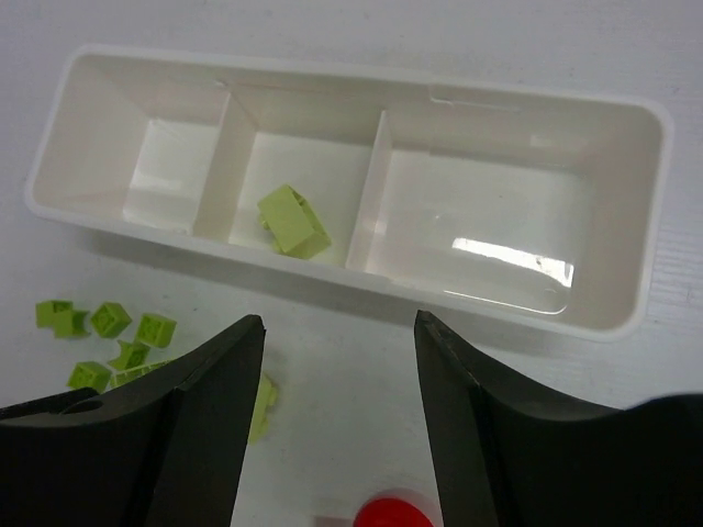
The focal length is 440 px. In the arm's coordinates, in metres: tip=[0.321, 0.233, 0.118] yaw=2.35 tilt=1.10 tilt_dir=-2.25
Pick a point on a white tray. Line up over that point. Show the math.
White tray: pixel (615, 231)
Spot straight below the gripper: (382, 336)
Error right in the picture ~ 0.110 m
Error up in the picture ~ 0.040 m
Picture right, in the arm's axes = (cos(yaw), sin(yaw)) = (cos(2.35), sin(2.35)) = (-0.703, 0.711)
Picture up, in the arm's axes = (-sin(yaw), cos(yaw)) = (-0.711, -0.703)
Move = error right * picture right + error up * picture up = 0.110 * (-0.703, 0.711) + 0.040 * (-0.711, -0.703) = (-0.106, 0.050) m
New position = tip + move = (0.321, 0.233) + (-0.106, 0.050) = (0.215, 0.283) m
Length of the move = sqrt((-0.106)**2 + 0.050**2) = 0.117 m
Lined up to begin with (within 0.02 m)? 0.117 >= 0.02, so no
